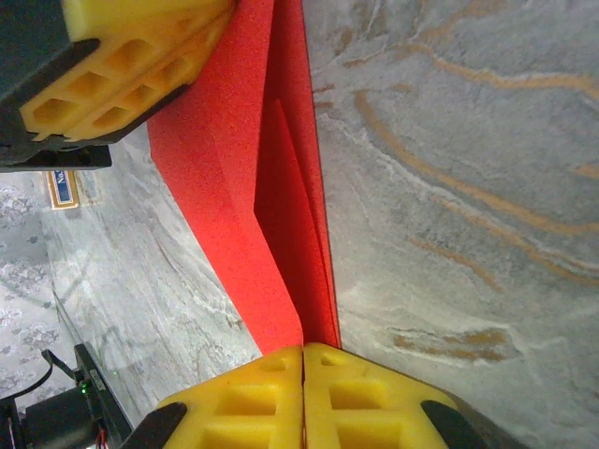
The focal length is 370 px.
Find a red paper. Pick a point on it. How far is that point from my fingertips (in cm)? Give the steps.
Where the fingertips would meet: at (304, 363), depth ≈ 9.3 cm
Red paper: at (236, 158), depth ≈ 10.4 cm
Ahead = object depth - fingertip depth = 10.4 - 9.3 = 1.1 cm
Right of the fingertips ≈ -1.9 cm
Down from the fingertips ≈ -5.4 cm
Straight-line distance = sqrt(ahead^2 + right^2 + down^2) = sqrt(1.1^2 + (-1.9)^2 + (-5.4)^2) = 5.8 cm
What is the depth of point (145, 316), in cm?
21.5
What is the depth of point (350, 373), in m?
0.074
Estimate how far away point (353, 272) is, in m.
0.081
